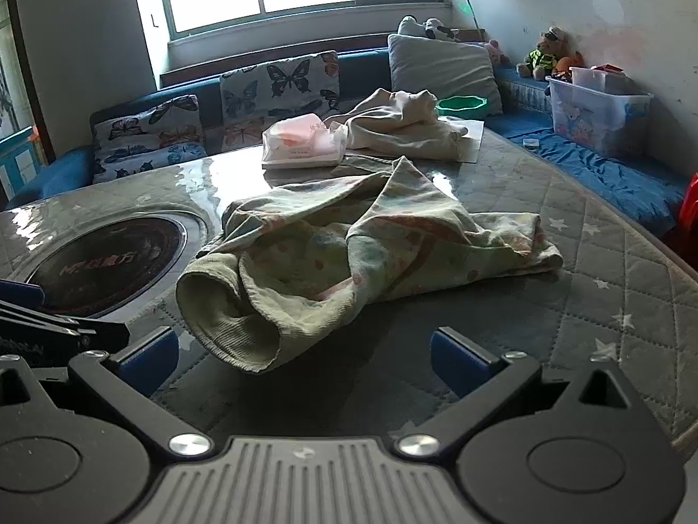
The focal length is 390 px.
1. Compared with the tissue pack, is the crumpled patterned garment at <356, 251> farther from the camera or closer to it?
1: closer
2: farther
1
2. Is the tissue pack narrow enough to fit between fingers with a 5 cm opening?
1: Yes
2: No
2
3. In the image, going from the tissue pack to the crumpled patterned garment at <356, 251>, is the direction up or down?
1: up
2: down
2
